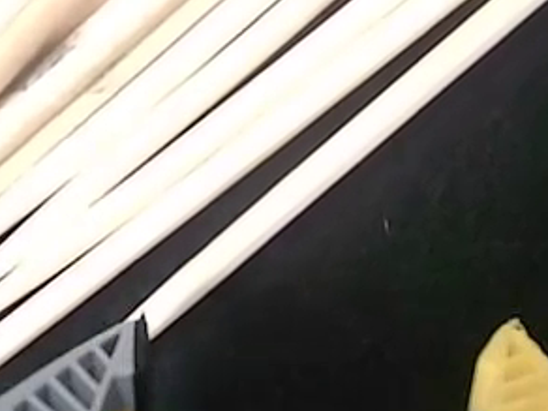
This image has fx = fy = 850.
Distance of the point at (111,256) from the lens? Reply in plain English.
Relative to the camera, the point at (111,256) sits at a depth of 0.136 m.
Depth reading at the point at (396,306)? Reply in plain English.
The point at (396,306) has a depth from the camera of 0.141 m.
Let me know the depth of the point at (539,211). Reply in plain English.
From where the picture was taken, the point at (539,211) is about 0.141 m away.
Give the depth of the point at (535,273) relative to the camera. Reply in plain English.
The distance from the camera to the point at (535,273) is 0.141 m.
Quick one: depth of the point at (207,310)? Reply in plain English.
Along the camera's viewing axis, the point at (207,310) is 0.141 m out.
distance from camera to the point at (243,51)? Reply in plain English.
The point at (243,51) lies at roughly 0.136 m from the camera.
